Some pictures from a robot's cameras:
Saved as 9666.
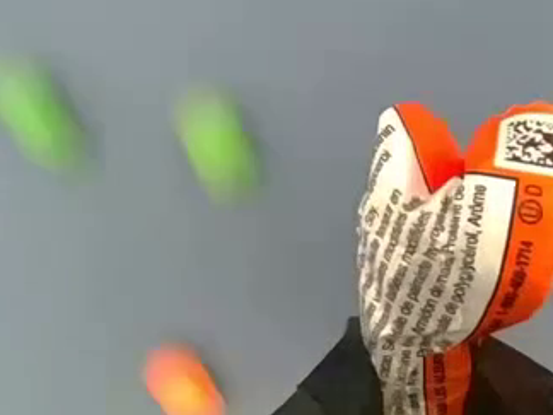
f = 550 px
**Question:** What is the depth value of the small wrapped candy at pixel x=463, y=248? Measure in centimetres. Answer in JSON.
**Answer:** {"answer_cm": 6.4}

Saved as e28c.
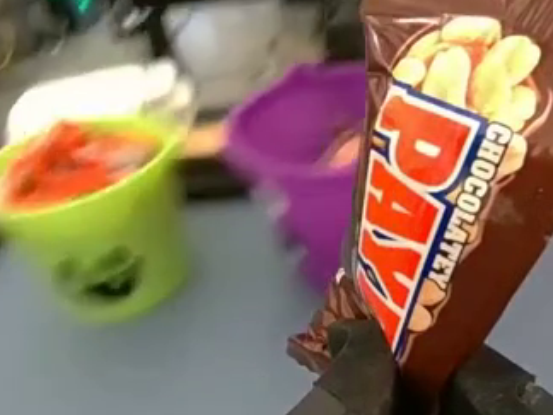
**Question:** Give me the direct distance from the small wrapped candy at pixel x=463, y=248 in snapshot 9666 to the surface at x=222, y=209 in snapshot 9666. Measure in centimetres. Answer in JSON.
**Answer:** {"answer_cm": 7.0}

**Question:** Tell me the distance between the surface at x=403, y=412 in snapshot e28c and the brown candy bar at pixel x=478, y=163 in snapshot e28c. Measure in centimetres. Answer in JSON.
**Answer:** {"answer_cm": 4.0}

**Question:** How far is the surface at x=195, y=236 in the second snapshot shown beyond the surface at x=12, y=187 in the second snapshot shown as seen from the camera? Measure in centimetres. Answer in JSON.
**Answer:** {"answer_cm": 12.2}

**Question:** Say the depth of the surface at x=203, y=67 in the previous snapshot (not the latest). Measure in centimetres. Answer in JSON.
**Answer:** {"answer_cm": 12.0}

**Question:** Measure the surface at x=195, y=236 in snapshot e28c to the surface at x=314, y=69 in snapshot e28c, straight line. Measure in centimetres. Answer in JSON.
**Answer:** {"answer_cm": 18.8}

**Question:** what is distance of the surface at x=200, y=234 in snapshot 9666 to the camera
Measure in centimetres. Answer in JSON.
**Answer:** {"answer_cm": 12.7}

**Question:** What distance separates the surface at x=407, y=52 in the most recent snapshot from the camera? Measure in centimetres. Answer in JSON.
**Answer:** {"answer_cm": 8.1}

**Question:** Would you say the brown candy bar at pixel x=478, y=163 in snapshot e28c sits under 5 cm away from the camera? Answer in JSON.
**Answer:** {"answer": false}

